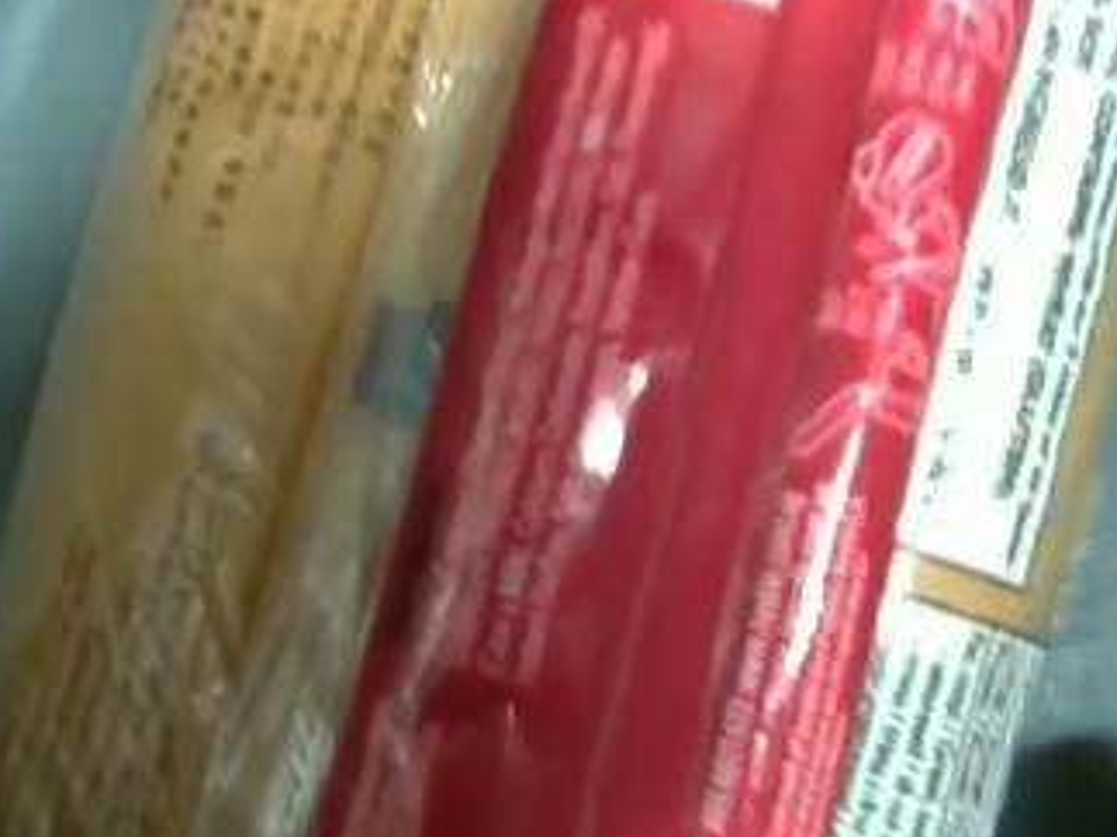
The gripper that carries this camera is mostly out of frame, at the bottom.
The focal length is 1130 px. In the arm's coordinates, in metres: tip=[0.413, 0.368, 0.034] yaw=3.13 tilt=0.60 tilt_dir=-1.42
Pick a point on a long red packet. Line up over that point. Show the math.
Long red packet: at (714, 427)
Where the gripper would land: (499, 826)
Error right in the picture ≈ 0.016 m
Error up in the picture ≈ 0.030 m
Picture right, in the arm's axes = (cos(yaw), sin(yaw)) = (cos(3.13), sin(3.13)) = (-1.000, 0.012)
Picture up, in the arm's axes = (-sin(yaw), cos(yaw)) = (-0.012, -1.000)
Move = error right × picture right + error up × picture up = 0.016 × (-1.000, 0.012) + 0.030 × (-0.012, -1.000) = (-0.016, -0.030) m
Goal = tip + move = (0.413, 0.368) + (-0.016, -0.030) = (0.397, 0.338) m
Length of the move = √((-0.016)² + (-0.030)²) = 0.034 m
Lined up before moving (within 0.02 m)? 0.034 ≥ 0.02, so no
